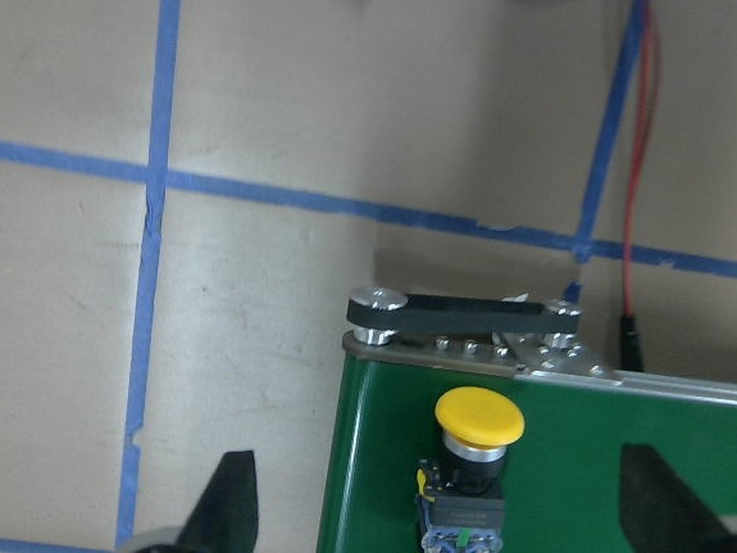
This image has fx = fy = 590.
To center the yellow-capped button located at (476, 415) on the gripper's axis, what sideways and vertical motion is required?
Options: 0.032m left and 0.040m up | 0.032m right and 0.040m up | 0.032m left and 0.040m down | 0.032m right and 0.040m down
0.032m right and 0.040m down
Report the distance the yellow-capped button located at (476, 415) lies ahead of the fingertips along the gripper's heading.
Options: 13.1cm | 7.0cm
13.1cm
